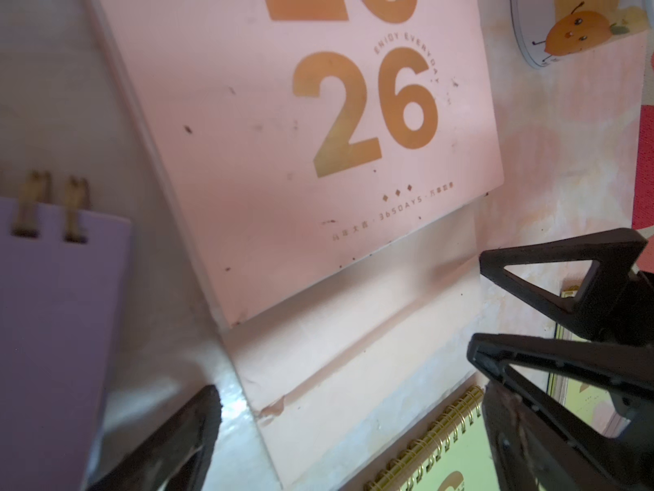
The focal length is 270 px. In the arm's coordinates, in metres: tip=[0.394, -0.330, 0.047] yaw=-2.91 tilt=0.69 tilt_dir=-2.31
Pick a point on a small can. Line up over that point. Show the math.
Small can: at (561, 28)
Spot straight below the gripper: (309, 358)
Error right in the picture ≈ 0.160 m
Error up in the picture ≈ 0.164 m
Picture right, in the arm's axes = (cos(yaw), sin(yaw)) = (cos(-2.91), sin(-2.91)) = (-0.973, -0.230)
Picture up, in the arm's axes = (-sin(yaw), cos(yaw)) = (0.230, -0.973)
Move = error right * picture right + error up * picture up = 0.160 * (-0.973, -0.230) + 0.164 * (0.230, -0.973) = (-0.118, -0.196) m
Goal = tip + move = (0.394, -0.330) + (-0.118, -0.196) = (0.276, -0.526) m
Distance to move = sqrt((-0.118)^2 + (-0.196)^2) = 0.229 m
Lined up to begin with (within 0.02 m)? 0.229 >= 0.02, so no
